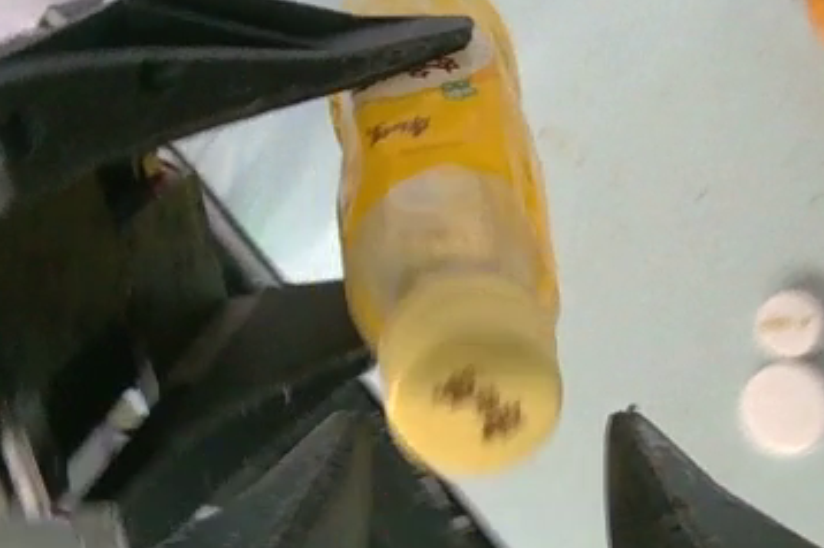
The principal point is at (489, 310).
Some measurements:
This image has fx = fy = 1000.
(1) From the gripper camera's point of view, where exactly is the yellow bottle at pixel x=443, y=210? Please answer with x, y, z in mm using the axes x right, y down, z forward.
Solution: -9, -18, 184
